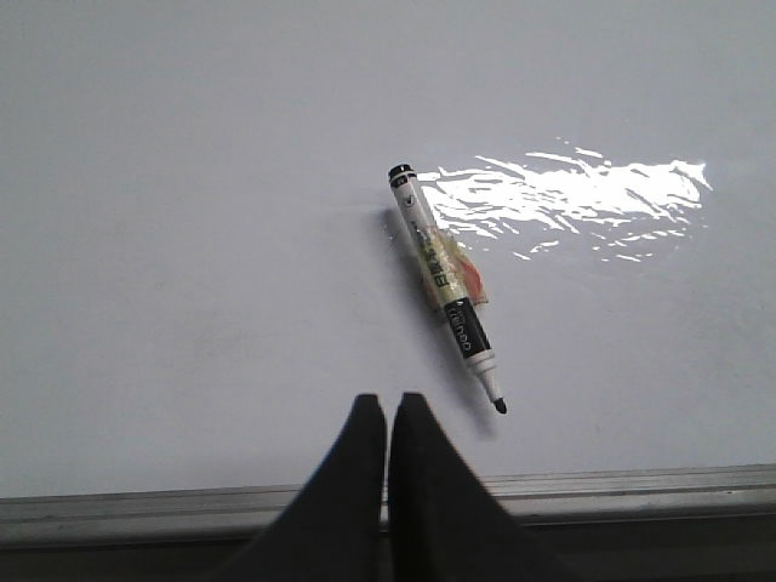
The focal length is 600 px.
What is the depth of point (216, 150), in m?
0.344
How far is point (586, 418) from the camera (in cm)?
29.4
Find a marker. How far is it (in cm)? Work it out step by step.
Pixel: (440, 267)
Edges: (397, 166), (500, 412)
Size in pixels = √((500 - 397)² + (412 - 166)²) = 267 px
Physical size ≈ 13.2 cm
Distance = focal length × physical size / size in pixels = 600 × 13.2 / 267 = 29.7 cm
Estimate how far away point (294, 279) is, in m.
0.316
